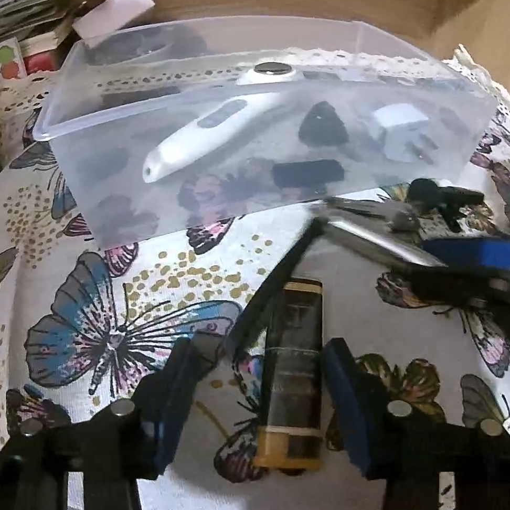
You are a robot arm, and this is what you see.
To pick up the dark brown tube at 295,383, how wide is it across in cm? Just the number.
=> 2.1
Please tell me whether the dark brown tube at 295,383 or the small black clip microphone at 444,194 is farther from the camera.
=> small black clip microphone
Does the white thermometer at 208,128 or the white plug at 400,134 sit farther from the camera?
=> white plug
